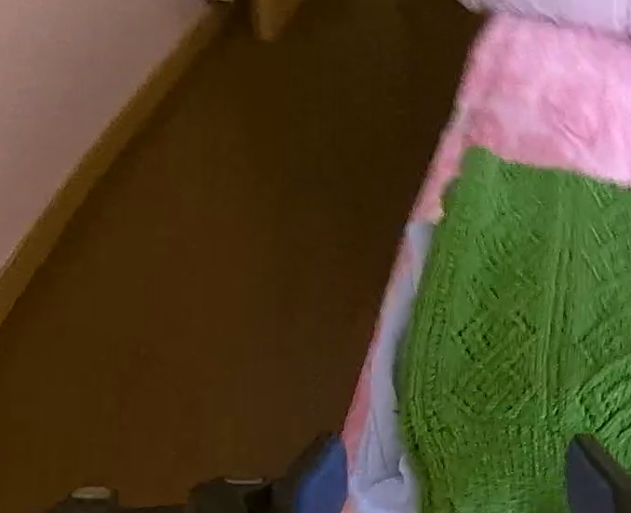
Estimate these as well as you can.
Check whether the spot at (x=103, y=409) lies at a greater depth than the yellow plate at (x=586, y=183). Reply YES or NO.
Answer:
I don't see any yellow plate in this image.
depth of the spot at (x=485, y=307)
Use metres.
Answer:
0.40 meters
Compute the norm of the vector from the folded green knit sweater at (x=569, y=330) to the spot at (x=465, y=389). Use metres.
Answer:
0.07 meters
